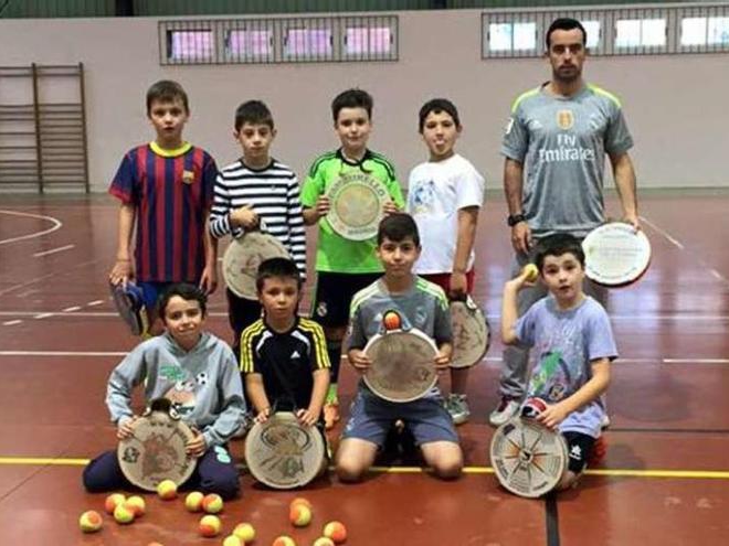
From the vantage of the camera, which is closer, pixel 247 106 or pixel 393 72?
pixel 247 106

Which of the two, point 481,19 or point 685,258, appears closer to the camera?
point 685,258

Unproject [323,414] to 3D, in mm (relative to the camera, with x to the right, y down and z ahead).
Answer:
(-210, 718, 4886)

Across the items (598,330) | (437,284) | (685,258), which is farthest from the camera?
(685,258)

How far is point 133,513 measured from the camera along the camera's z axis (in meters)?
3.97

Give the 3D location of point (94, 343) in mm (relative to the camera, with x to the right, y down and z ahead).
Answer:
(-2085, 546, 7424)

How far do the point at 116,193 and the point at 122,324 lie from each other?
3.03 metres

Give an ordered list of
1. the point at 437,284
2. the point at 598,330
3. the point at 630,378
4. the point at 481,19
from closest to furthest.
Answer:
the point at 598,330 → the point at 437,284 → the point at 630,378 → the point at 481,19

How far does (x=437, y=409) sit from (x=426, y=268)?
87 centimetres

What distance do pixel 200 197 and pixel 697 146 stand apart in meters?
18.8

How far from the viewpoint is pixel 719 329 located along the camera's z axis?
7.64m

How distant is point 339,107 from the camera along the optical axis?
16.6 ft

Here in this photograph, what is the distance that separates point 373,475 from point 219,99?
1897 cm

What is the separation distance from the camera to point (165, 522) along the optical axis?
398 cm

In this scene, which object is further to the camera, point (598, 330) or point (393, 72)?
point (393, 72)

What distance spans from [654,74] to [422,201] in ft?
59.3

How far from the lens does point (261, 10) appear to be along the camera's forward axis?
22911 mm

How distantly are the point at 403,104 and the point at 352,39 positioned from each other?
192 cm

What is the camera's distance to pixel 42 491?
4353 millimetres

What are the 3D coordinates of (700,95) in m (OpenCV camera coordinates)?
(7.55, -3.99, 21.66)

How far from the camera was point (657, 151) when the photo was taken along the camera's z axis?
2203 centimetres

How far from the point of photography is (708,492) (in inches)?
166

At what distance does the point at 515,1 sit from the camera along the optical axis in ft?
73.6
